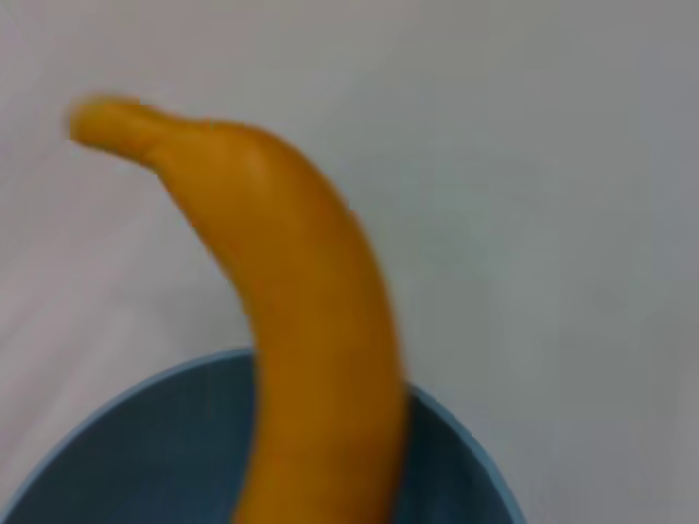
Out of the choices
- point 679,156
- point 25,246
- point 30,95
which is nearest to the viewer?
point 679,156

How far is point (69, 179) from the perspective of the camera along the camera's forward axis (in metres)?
0.37

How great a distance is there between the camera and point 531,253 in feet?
0.93

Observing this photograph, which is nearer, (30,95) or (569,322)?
(569,322)

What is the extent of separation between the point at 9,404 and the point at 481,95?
26.9 centimetres

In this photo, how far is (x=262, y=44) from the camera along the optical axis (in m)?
0.42

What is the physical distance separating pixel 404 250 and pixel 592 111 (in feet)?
0.39

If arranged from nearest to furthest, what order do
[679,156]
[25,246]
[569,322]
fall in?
[569,322], [679,156], [25,246]

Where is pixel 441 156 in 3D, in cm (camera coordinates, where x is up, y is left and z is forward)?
(5.3, -4.2, 32.9)

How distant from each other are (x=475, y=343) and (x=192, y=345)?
0.12 m

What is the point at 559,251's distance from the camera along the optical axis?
11.10 inches

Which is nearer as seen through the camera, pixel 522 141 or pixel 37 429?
pixel 37 429

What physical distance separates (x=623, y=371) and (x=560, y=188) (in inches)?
3.70

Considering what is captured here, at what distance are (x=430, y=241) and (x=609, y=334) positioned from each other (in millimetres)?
85

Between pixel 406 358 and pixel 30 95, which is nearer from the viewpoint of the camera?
pixel 406 358

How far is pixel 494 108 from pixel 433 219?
78 mm

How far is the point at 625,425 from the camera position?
0.23 meters

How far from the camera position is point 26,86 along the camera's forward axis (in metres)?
0.44

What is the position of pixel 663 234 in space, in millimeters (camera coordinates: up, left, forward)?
(12, -128, 278)

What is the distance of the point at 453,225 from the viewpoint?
0.30 m

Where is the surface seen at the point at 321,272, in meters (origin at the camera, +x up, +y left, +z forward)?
(-0.002, 0.009, 0.165)

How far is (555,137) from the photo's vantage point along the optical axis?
0.32 metres

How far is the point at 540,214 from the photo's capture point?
0.971 feet
